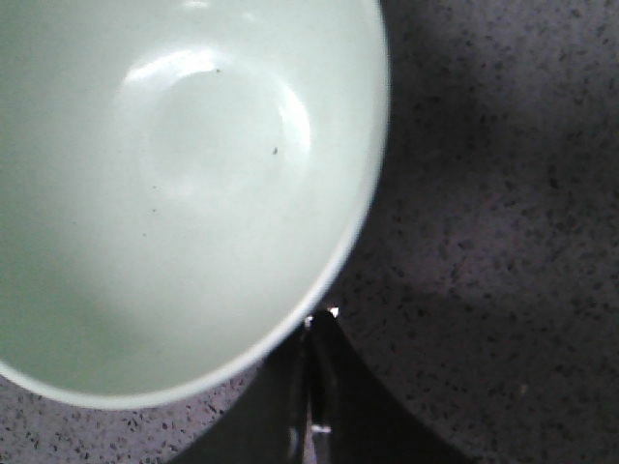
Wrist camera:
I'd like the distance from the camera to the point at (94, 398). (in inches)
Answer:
Approximately 4.2 inches
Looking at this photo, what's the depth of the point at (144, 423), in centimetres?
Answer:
Approximately 16.8 centimetres
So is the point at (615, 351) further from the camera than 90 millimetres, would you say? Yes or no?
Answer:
Yes
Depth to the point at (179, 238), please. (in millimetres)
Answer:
Approximately 158 millimetres
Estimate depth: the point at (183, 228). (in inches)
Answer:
Approximately 6.2 inches
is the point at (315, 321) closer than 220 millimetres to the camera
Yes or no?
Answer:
Yes
